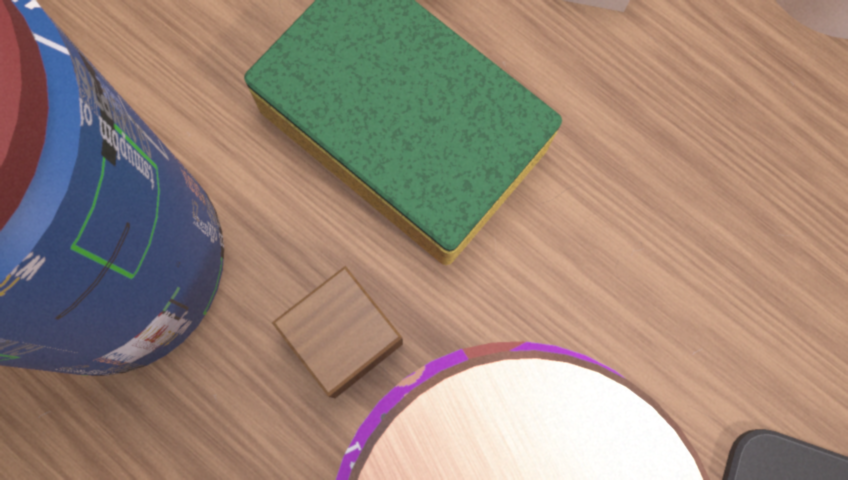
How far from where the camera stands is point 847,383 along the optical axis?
28.5 cm

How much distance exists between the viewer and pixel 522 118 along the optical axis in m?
0.269

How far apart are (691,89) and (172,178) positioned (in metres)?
0.190

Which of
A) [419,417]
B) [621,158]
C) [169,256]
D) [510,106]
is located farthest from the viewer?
[621,158]

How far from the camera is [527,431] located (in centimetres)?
16.8

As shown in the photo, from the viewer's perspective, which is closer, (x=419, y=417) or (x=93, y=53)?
(x=419, y=417)

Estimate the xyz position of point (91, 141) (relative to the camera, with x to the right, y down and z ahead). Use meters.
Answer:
(-0.066, -0.020, 0.164)

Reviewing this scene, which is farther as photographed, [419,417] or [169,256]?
[169,256]

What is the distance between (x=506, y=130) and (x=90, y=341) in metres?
0.140

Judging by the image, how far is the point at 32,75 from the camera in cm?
14.7

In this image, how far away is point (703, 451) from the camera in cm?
27.9

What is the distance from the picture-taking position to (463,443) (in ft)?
0.548

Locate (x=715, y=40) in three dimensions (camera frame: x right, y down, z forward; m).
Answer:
(0.109, -0.075, 0.310)

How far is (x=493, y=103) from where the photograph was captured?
0.885 feet

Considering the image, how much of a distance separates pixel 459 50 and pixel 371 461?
6.04 inches

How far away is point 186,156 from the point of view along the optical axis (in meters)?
0.297

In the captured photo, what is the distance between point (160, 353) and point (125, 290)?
70 millimetres
